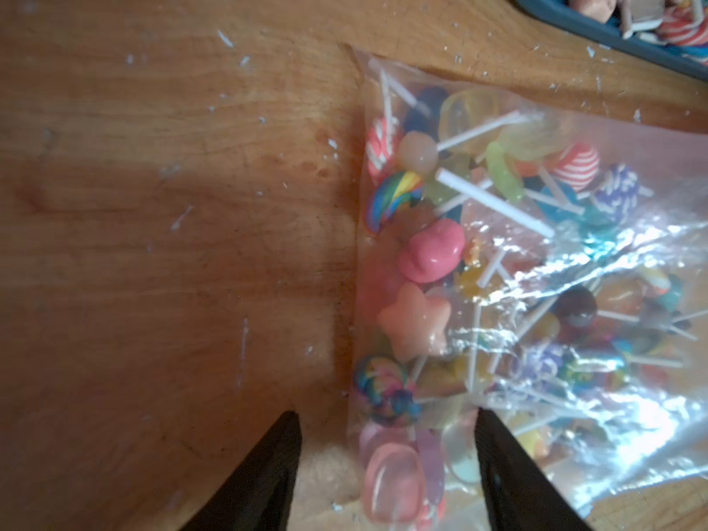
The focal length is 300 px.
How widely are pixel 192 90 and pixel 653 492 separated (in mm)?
320

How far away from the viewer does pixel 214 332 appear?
3.96 inches

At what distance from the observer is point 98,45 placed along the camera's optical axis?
0.09 meters

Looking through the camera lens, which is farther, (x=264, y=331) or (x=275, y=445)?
(x=264, y=331)

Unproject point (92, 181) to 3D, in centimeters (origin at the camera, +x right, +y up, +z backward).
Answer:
(-7.1, 2.2, -8.9)

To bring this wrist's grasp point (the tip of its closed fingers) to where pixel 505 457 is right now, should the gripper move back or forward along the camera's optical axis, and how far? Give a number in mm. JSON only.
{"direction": "back", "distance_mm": 27}

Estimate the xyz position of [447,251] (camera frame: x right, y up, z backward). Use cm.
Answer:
(3.0, 0.4, -9.1)

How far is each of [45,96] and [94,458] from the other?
0.09 metres

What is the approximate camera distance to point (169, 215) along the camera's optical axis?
9.5 centimetres

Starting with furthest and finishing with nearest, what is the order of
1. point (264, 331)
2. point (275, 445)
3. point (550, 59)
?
point (550, 59), point (264, 331), point (275, 445)

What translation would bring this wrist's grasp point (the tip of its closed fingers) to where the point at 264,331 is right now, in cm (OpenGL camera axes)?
(-4.0, 2.7, -0.9)

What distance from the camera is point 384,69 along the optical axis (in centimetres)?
10.4

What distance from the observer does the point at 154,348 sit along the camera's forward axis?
0.10 m

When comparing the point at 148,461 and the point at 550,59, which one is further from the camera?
the point at 550,59

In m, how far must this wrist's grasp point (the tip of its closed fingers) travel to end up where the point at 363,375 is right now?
0.02

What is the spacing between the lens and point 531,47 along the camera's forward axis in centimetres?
12.4

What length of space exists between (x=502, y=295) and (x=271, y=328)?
8.0 cm

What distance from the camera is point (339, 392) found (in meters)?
0.11

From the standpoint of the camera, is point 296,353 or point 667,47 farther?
point 667,47

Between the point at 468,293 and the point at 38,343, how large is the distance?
123 millimetres

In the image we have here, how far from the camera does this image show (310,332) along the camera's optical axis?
0.11m

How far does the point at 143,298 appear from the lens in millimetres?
95

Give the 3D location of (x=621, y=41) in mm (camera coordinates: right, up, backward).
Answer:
(128, 100, -126)

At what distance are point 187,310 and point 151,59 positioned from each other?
0.07 meters

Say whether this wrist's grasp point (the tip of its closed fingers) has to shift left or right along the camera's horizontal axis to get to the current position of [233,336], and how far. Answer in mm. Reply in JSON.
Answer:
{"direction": "left", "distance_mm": 49}

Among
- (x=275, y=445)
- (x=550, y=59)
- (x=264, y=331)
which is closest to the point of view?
(x=275, y=445)
